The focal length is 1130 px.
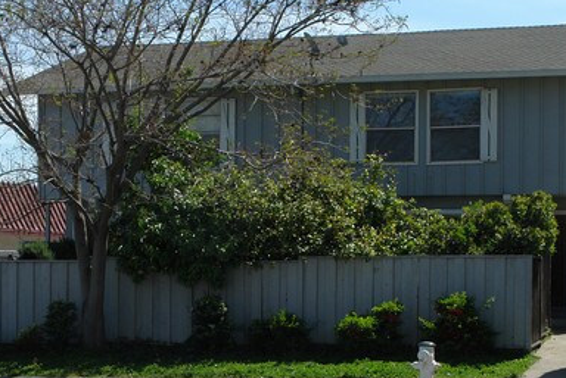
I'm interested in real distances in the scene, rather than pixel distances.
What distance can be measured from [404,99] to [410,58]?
1.13 meters

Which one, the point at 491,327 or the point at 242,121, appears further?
the point at 242,121

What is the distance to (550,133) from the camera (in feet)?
78.8

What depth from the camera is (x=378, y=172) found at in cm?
2201

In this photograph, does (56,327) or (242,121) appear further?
(242,121)

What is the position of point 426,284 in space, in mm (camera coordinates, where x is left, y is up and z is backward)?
(-2534, -1690, -19848)

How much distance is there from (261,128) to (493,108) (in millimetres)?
5292

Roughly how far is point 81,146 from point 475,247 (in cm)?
720

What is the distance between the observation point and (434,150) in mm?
24823

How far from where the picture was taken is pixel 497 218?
20311mm

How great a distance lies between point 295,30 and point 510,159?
7.03 metres

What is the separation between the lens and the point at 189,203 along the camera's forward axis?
814 inches

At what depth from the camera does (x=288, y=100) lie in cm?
2201

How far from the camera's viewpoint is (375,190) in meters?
21.5

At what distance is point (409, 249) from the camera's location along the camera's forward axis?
20.6 metres

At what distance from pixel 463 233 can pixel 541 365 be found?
307cm

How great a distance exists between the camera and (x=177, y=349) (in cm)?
2069

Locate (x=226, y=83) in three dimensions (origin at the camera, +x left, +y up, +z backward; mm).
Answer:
(988, 1846, -19650)

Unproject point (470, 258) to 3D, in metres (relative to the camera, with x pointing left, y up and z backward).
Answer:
(-3.27, -1.20, -19.58)

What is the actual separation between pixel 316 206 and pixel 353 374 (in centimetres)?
393
